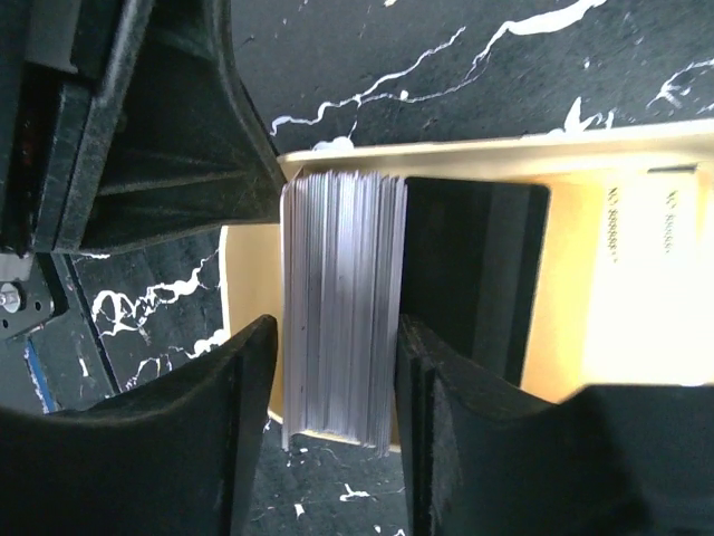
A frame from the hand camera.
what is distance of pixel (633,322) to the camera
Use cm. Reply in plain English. In this image, the depth of pixel (633,322) is roughly 14.1 centimeters.
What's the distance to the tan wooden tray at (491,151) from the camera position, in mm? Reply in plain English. In this image, the depth of the tan wooden tray at (491,151) is roughly 124 millimeters.
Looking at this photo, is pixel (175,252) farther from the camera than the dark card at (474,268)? yes
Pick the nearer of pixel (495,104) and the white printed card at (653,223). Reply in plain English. Of the two, pixel (495,104) and the white printed card at (653,223), the one nearest the camera is the white printed card at (653,223).
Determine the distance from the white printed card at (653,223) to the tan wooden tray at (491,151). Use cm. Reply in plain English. The distance of the white printed card at (653,223) from the tan wooden tray at (491,151) is about 5.6 centimeters.
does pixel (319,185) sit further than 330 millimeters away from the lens no
